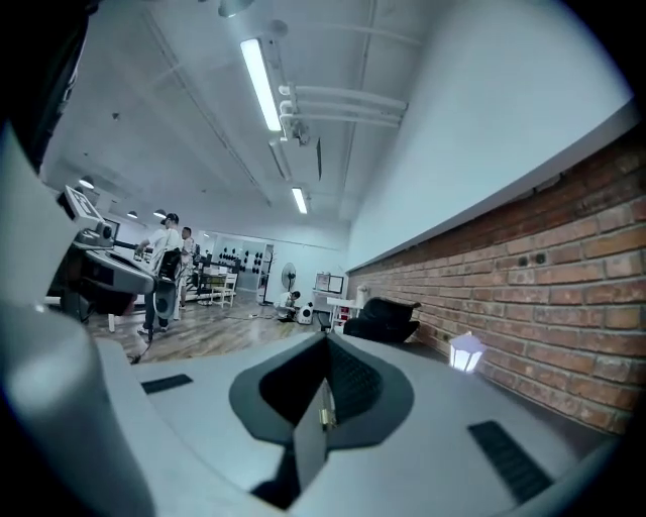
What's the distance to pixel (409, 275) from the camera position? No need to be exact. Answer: I'd say 116 cm.
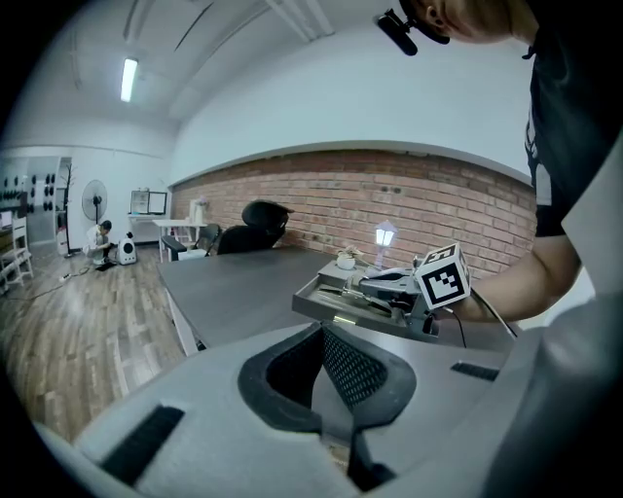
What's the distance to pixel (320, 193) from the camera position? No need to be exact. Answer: I'd say 92 cm.
